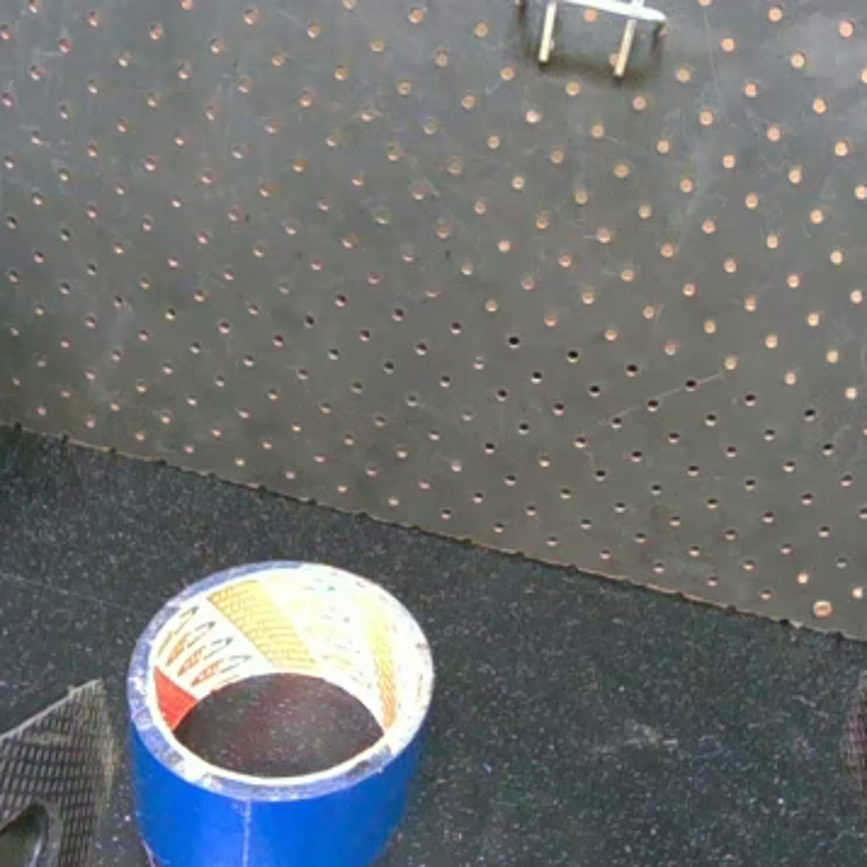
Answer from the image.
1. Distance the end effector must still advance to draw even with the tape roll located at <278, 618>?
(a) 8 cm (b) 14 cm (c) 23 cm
b
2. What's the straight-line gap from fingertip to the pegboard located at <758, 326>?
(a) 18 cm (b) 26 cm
b
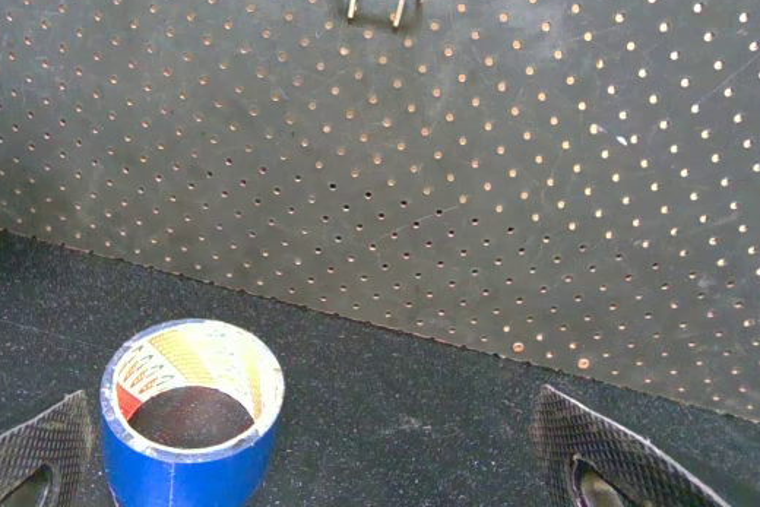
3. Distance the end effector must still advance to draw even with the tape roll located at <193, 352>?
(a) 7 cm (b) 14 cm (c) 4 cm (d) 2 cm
b
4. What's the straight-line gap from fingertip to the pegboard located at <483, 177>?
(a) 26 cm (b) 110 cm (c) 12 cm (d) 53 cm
a
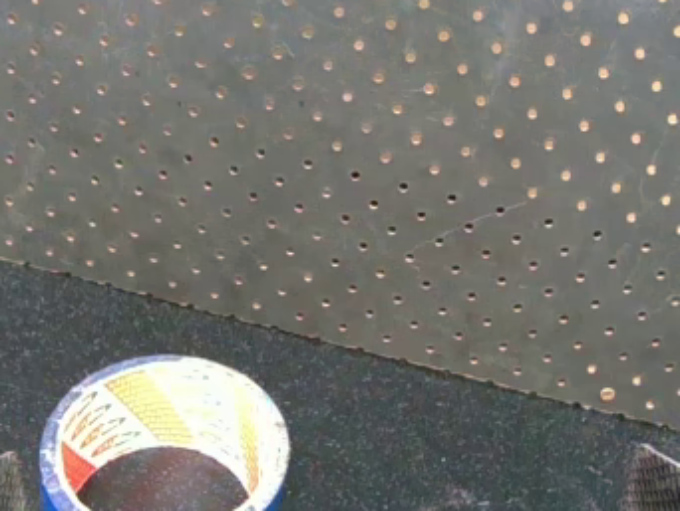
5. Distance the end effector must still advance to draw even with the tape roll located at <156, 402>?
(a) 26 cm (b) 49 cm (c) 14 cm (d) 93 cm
c
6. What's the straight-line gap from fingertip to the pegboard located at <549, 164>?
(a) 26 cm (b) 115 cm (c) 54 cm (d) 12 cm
a
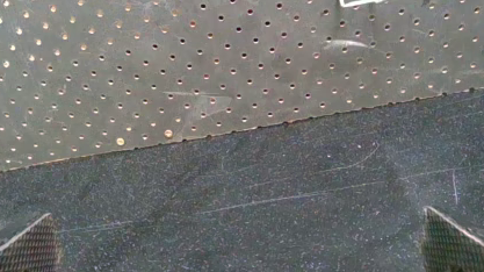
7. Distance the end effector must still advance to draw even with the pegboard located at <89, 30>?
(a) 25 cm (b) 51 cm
a
